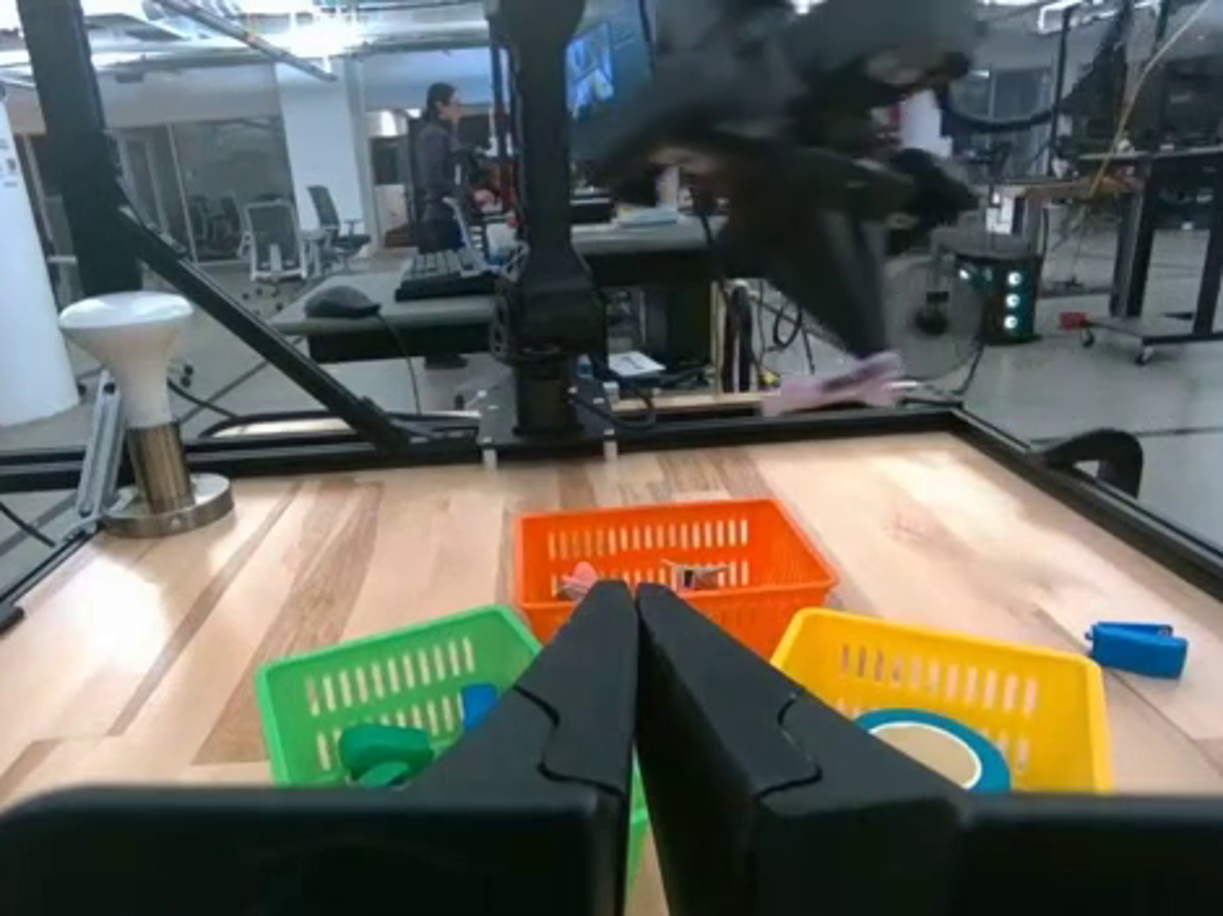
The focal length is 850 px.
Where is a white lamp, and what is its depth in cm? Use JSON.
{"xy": [120, 326], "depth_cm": 59.6}
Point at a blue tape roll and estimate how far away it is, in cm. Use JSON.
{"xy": [948, 727], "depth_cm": 32.9}
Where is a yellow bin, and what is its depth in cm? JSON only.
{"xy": [1023, 690], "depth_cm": 32.8}
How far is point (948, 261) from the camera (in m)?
3.458
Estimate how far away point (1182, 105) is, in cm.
324.6
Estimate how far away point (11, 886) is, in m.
0.035
